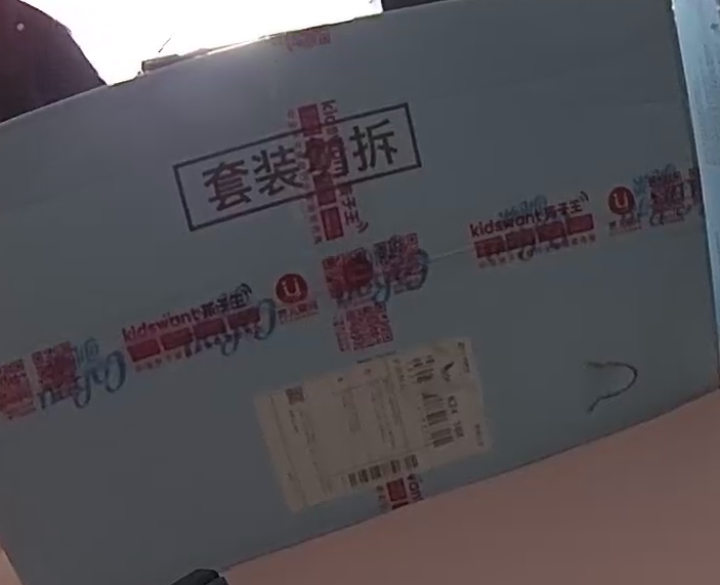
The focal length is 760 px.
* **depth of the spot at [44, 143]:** 38cm
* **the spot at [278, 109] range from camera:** 40cm
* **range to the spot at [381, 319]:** 42cm
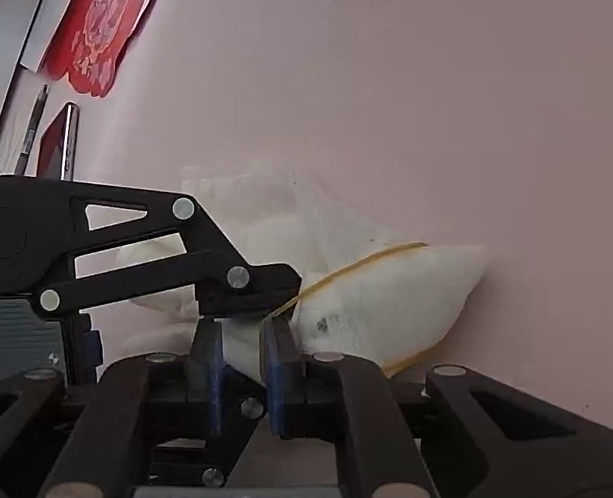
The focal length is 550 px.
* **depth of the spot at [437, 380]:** 9cm
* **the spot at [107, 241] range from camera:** 17cm
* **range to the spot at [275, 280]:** 18cm
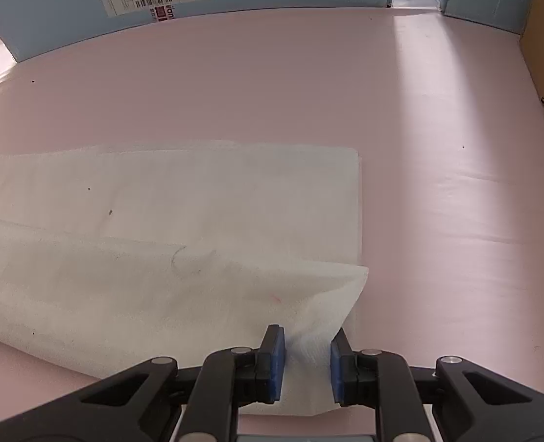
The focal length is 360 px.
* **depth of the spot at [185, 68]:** 29cm
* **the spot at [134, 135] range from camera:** 25cm
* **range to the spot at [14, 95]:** 33cm
